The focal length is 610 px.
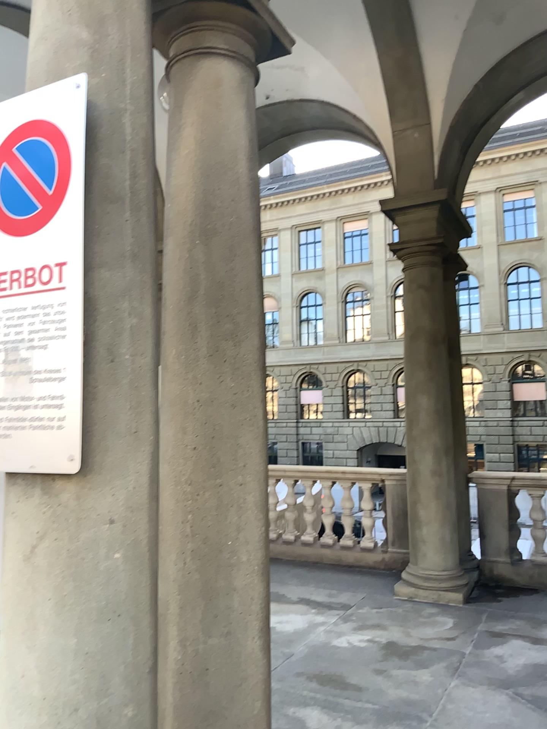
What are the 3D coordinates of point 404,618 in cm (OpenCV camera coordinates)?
(100, 198, 457)

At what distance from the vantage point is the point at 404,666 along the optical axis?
3.70 metres

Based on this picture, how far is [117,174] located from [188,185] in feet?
1.93

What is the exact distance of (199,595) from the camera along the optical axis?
82.1 inches

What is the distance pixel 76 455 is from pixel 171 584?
0.73m

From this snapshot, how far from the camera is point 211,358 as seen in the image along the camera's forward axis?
85.3 inches

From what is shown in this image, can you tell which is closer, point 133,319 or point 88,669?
point 88,669

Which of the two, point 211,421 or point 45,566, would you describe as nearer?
point 45,566

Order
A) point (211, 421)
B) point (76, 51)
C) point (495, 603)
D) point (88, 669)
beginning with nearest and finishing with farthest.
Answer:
point (88, 669) < point (76, 51) < point (211, 421) < point (495, 603)

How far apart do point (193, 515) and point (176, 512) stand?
2.5 inches

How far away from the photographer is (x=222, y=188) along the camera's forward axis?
7.43ft

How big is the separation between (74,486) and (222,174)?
1.30 m

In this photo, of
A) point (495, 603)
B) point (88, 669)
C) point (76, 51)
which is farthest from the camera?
point (495, 603)

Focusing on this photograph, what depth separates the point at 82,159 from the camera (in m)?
1.58

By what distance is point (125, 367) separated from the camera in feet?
5.44

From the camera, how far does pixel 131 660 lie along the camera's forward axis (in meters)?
1.57

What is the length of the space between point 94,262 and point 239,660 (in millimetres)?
1438

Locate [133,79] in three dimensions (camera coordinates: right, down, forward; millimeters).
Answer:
(-400, -801, 1750)

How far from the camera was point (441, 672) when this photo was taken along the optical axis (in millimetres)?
3615

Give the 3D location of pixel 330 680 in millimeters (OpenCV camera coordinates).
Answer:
(338, 1887, 3523)

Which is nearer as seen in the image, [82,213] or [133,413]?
[82,213]

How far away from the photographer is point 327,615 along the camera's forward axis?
15.3 ft

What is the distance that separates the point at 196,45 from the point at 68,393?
154 centimetres
